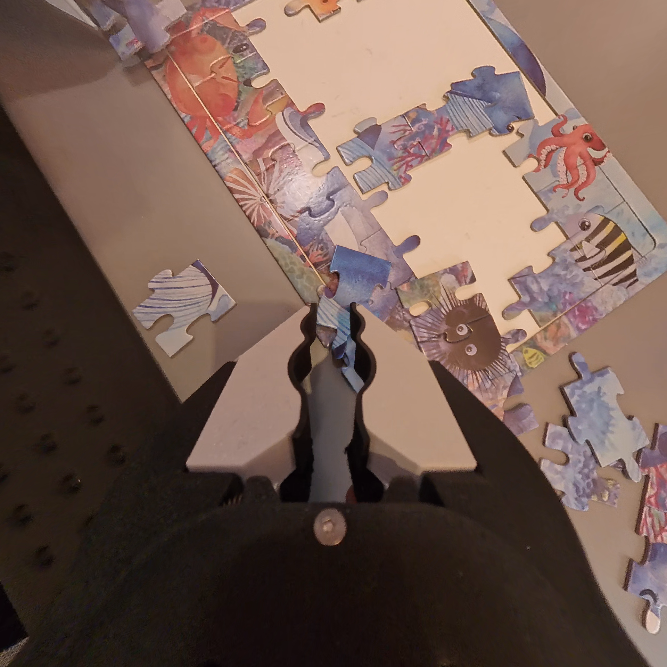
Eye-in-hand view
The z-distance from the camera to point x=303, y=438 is 0.072 metres.
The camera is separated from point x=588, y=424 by 0.159 metres.
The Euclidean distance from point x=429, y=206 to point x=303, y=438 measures 0.159 metres.
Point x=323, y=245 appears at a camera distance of 0.166 metres.
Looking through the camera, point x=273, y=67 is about 0.176 metres away.
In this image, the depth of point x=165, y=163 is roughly 0.167 metres.
